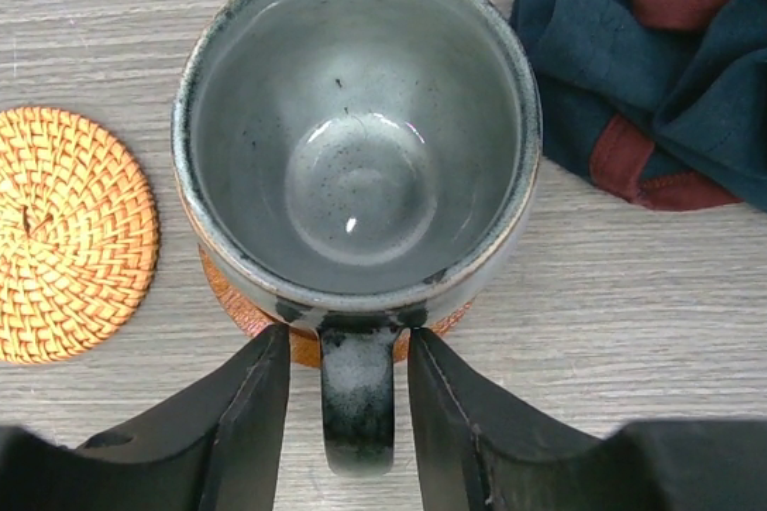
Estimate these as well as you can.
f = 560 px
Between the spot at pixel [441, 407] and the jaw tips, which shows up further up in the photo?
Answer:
The jaw tips.
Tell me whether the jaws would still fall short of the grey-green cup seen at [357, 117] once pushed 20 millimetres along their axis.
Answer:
Yes.
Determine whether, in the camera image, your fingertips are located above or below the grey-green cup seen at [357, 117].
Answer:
Below.
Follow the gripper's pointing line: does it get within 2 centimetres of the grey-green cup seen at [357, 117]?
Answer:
No.
